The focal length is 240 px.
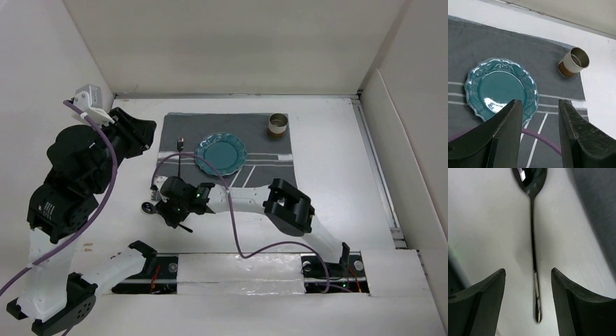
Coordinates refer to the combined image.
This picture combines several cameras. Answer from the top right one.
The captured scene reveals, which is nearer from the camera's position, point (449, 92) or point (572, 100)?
point (449, 92)

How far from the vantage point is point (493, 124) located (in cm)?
10.2

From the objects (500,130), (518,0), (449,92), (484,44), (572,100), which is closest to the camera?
(500,130)

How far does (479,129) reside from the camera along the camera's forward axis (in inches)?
3.84

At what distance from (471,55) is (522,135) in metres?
0.256

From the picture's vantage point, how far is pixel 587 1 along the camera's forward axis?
2.795 ft

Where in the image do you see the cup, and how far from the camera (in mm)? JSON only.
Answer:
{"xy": [573, 63], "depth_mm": 733}

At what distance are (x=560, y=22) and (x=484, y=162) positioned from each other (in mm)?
869

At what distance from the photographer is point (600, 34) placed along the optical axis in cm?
98.4

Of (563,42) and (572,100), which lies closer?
(572,100)

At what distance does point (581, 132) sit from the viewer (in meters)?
0.090

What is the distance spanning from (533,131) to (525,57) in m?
0.233

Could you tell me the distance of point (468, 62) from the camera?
0.643 metres

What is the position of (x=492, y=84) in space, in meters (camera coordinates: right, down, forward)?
(-0.104, 0.002, 0.648)

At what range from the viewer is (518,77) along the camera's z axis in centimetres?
69.4

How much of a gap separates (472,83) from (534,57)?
8.92 inches

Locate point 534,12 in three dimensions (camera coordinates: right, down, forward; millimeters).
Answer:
(8, -260, 852)

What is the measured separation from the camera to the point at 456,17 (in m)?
0.684

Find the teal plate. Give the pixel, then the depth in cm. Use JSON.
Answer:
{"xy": [499, 90], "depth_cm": 65.2}
